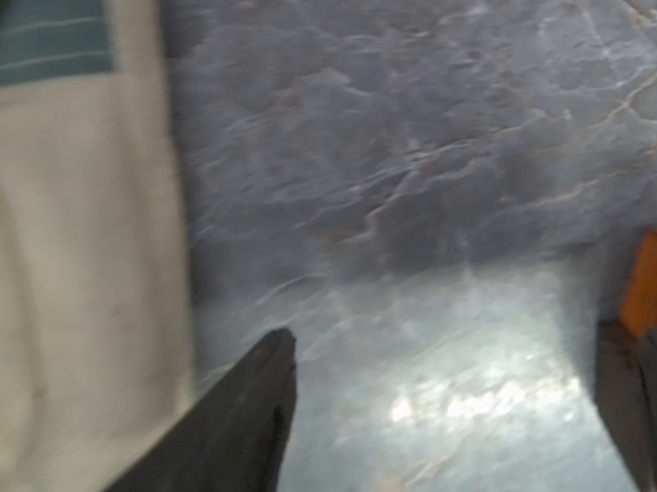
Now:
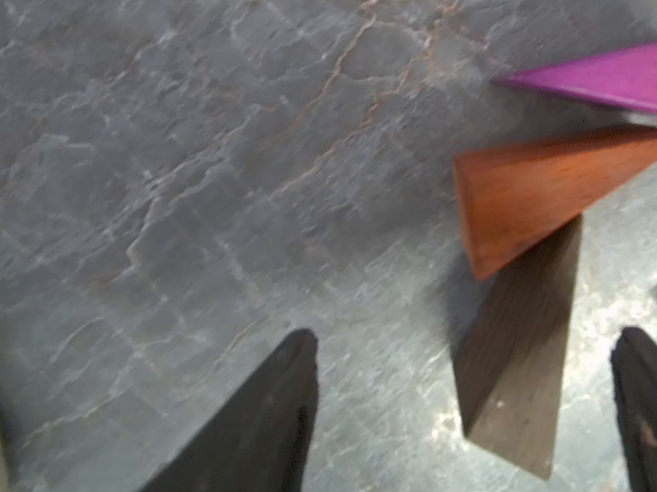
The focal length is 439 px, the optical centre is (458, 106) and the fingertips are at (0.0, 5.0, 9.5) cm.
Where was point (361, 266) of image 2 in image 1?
[584, 308]
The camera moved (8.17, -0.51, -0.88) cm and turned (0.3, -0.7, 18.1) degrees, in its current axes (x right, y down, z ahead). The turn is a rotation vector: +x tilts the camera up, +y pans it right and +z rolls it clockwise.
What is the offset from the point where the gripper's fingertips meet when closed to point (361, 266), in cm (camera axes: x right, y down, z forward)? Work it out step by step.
In image 1: (584, 308)
Lens distortion: small
With the camera's turn undone = (584, 308) rotated by (-0.3, 0.7, -18.1) degrees = (647, 261)
Disparity in x = 647 − 361 = 286 px
Pixels from centre = 647 − 458 = 189 px
Depth = (focal length × move right − pixels from centre × move ahead) / disparity = (439 × 8.17 − 189 × (-0.88)) / 286 = (3586.63 − (-166.32)) / 286 = 3752.95 / 286 = 13.1 cm
Right of the camera ≈ -2.9 cm
Down from the camera ≈ 4.5 cm
From the fingertips = (right, down, depth) − fingertips = (-2.9, 4.5, 13.1) − (0.0, 5.0, 9.5) = (-2.9, -0.5, 3.6) cm
Would closing now pinch that exact spot? no
